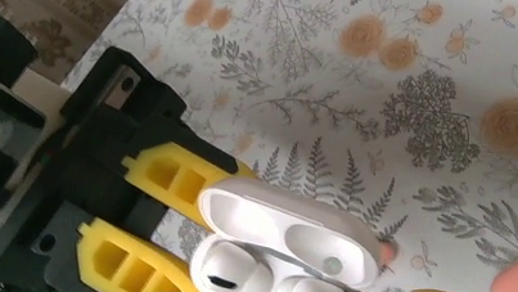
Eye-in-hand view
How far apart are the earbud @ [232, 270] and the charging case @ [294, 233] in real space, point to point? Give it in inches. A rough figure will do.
Approximately 1 inch.

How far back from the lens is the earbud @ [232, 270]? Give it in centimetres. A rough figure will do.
I'd say 15 centimetres.

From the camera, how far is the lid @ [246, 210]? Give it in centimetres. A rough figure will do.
Maybe 15 centimetres.

